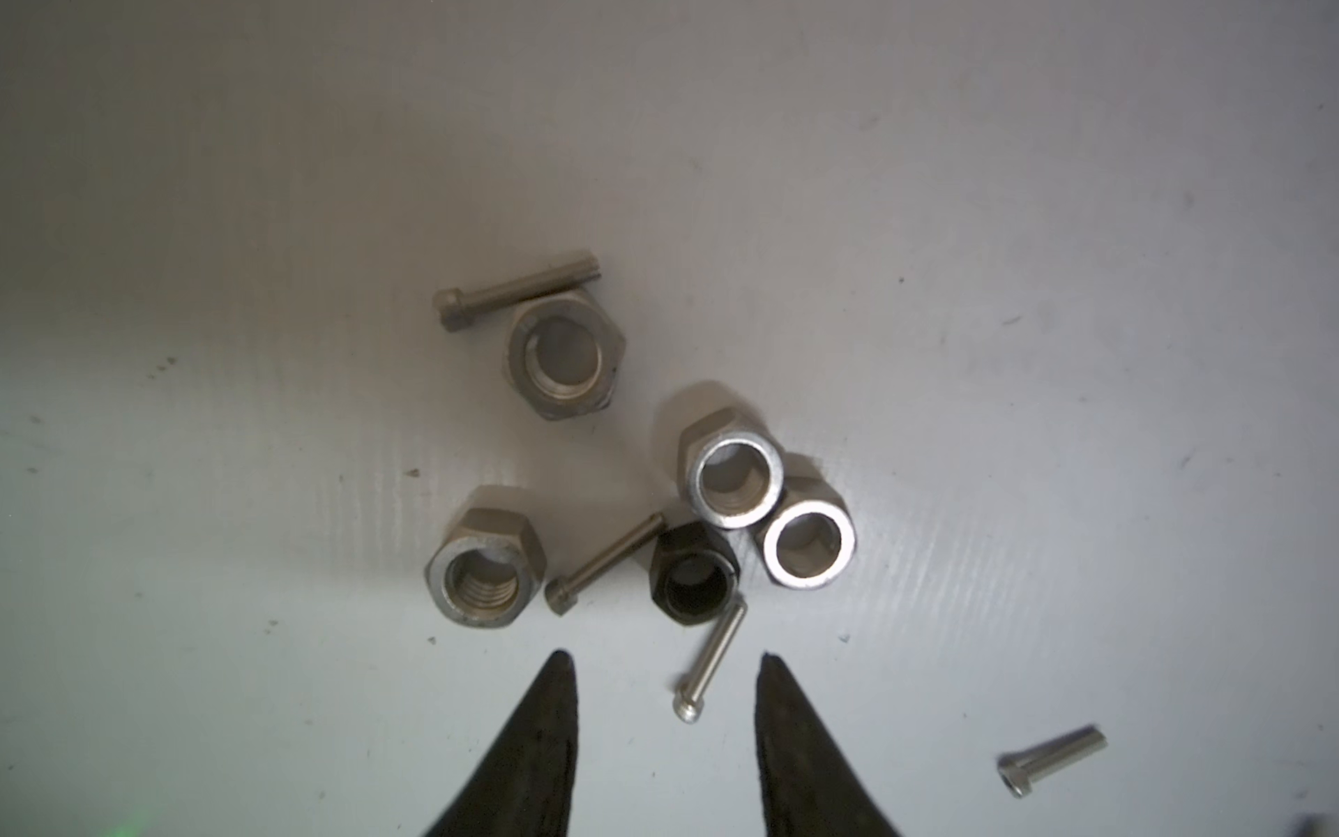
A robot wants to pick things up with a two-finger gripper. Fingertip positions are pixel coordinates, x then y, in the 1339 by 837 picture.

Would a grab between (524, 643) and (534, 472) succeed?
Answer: Yes

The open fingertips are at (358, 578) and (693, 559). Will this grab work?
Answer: No

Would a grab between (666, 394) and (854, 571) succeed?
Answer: Yes

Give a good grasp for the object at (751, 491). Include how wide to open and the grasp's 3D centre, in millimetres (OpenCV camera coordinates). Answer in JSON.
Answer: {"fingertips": [[633, 429], [870, 561]], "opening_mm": 73, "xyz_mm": [23, 19, 118]}

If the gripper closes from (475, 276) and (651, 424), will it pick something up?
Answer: Yes

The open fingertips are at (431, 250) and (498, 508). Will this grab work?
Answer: No

